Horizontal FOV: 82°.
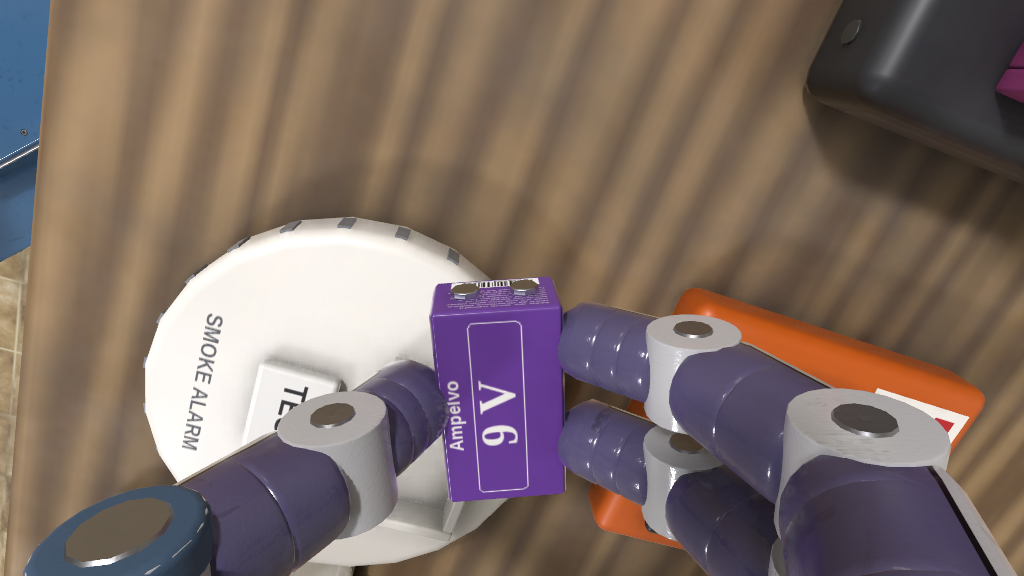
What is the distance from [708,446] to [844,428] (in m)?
0.023

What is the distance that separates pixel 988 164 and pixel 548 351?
0.167 metres

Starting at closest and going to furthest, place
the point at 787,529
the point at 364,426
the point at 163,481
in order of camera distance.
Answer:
the point at 787,529, the point at 364,426, the point at 163,481

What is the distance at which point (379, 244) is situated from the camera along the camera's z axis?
0.599 feet

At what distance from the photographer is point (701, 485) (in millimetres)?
100

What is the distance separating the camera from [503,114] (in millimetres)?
192

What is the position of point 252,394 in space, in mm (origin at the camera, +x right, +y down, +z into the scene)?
(-87, 36, 198)

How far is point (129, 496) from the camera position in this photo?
0.082 metres

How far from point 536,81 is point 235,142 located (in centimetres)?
9.9

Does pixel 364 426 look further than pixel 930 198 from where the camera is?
No

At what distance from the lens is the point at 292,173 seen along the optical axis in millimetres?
194

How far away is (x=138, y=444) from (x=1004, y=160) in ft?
1.009

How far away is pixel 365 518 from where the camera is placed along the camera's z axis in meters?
0.100

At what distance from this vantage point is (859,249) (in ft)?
0.707

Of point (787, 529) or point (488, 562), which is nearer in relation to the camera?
point (787, 529)

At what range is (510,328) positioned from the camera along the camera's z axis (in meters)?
0.115

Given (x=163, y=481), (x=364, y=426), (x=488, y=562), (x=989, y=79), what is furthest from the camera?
(x=488, y=562)

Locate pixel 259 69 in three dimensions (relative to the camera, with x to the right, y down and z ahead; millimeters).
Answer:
(-78, -68, 183)

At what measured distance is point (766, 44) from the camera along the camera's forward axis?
18.9 centimetres

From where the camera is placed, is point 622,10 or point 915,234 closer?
point 622,10

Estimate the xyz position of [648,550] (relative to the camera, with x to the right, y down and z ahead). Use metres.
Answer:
(0.060, 0.116, 0.261)

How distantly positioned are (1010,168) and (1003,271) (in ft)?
0.209
